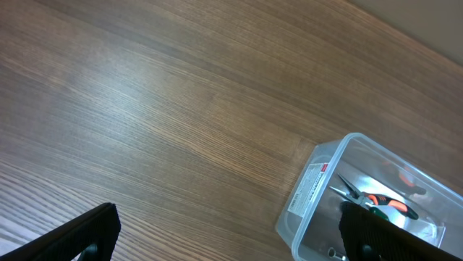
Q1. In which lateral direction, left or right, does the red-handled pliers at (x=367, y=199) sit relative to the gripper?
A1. right

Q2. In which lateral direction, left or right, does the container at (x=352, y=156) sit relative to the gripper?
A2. right

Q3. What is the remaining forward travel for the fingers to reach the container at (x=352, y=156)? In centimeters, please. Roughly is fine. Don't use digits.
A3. twenty-eight centimetres

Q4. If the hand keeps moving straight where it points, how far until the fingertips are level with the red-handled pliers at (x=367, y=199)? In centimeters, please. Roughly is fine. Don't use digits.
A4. twenty-four centimetres

